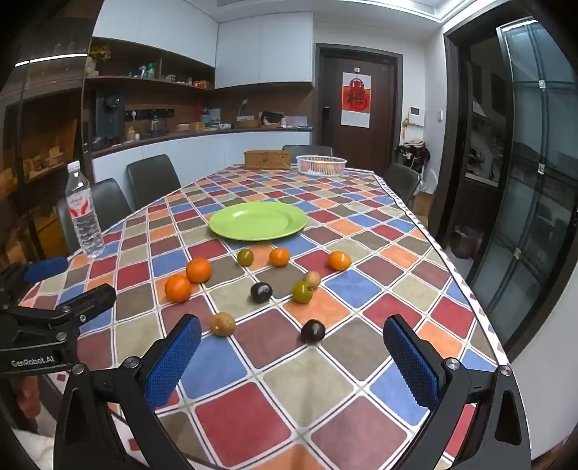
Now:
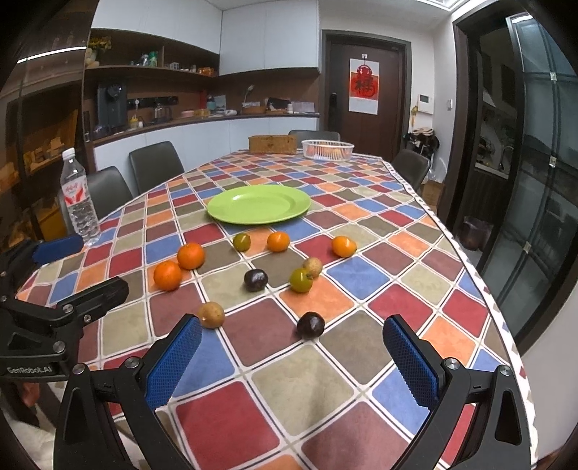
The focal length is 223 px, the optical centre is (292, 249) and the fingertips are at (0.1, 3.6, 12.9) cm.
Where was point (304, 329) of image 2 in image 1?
[307, 334]
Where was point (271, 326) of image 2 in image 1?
[277, 333]
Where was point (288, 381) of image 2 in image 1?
[295, 381]
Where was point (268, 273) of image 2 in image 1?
[273, 286]
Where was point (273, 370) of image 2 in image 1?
[282, 371]
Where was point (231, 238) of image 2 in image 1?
[234, 253]
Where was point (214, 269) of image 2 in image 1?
[221, 282]
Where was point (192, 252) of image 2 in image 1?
[199, 266]
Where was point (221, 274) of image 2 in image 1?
[228, 287]
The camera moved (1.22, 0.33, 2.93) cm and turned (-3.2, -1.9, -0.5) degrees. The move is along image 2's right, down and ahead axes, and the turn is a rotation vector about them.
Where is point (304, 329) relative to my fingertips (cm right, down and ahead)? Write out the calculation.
In image 1: (307, 334)
Lens distortion: small
With the camera's turn undone = (307, 334) rotated by (3.2, 1.9, 0.5) degrees = (313, 320)
Parallax in x = 313 - 304 = 9 px, too small to triangulate
Depth by eye ≈ 20.1 cm
Right of the camera ≈ 1.1 cm
Down from the camera ≈ 7.6 cm
From the fingertips = (right, down, depth) - fingertips = (1.1, 7.6, 20.1) - (0.1, 3.6, 12.9) = (1.0, 4.0, 7.2) cm
Between the fingers? no
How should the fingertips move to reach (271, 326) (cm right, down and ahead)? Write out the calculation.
In image 1: (277, 333)
Lens distortion: small
With the camera's turn undone = (277, 333) rotated by (3.2, 1.9, 0.5) degrees = (284, 319)
Parallax in x = 284 - 271 = 13 px
Pixels from centre = 284 - 292 = -8 px
Depth = (focal length * move right - pixels from centre * move ahead) / parallax = (223 * 1.22 - (-8) * 2.93) / 13 = (272.06 - (-23.44)) / 13 = 295.5 / 13 = 22.7 cm
Right of the camera ≈ -2.3 cm
Down from the camera ≈ 8.2 cm
From the fingertips = (right, down, depth) - fingertips = (-2.3, 8.2, 22.7) - (0.1, 3.6, 12.9) = (-2.4, 4.6, 9.8) cm
Between the fingers? no
